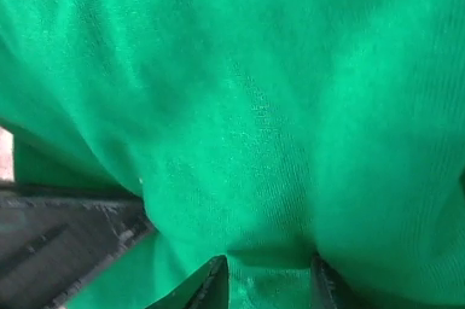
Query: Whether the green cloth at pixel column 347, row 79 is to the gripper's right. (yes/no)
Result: Yes.
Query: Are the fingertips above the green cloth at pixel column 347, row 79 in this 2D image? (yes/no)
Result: No.
